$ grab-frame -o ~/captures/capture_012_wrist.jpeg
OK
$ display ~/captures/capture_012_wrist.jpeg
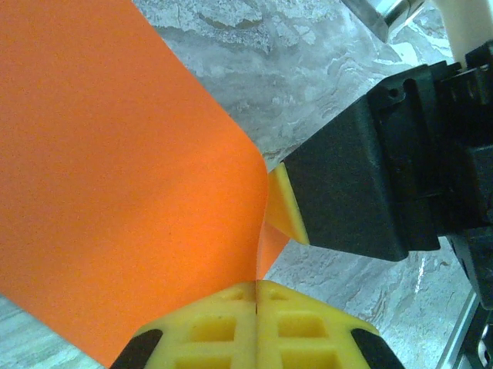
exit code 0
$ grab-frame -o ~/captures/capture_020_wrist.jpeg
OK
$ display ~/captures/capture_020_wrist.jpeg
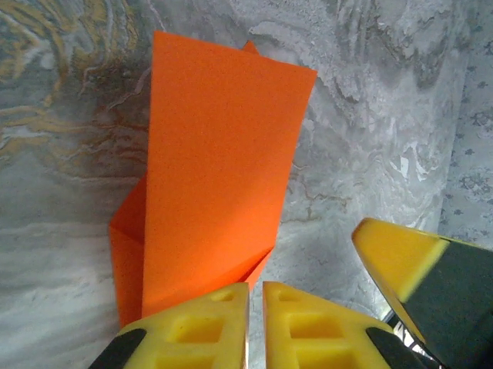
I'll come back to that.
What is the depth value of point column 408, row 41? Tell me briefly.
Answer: Point column 408, row 41 sits about 27.5 cm away.
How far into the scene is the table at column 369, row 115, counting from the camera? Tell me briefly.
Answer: Looks like 24.5 cm.
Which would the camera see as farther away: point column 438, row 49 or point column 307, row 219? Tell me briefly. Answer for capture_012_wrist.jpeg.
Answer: Point column 438, row 49, it's more distant.
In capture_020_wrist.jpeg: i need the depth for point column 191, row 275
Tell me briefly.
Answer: Approximately 11.0 cm.
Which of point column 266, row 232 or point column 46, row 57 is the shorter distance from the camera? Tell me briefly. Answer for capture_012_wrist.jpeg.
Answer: Point column 46, row 57, by the look of it.
